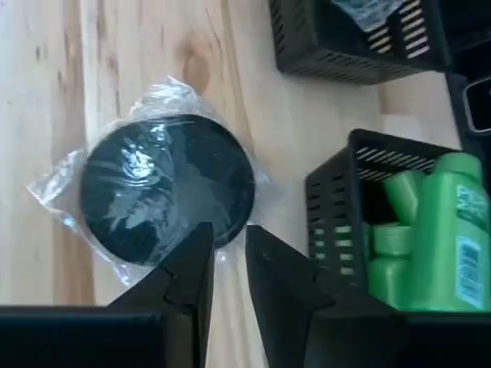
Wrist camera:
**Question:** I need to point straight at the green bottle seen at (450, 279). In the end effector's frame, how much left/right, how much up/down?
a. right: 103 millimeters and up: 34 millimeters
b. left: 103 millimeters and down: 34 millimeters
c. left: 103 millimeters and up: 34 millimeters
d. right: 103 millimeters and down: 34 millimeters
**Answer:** d.

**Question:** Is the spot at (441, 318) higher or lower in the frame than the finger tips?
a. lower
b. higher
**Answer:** a.

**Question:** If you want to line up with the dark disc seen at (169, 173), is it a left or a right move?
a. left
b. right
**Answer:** a.

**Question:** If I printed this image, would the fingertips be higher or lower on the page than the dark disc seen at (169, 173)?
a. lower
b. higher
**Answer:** a.

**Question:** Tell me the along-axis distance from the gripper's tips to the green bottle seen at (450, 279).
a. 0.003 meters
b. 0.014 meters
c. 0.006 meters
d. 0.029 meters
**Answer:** d.

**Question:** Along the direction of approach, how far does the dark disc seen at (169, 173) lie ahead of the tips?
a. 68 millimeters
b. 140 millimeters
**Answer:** a.

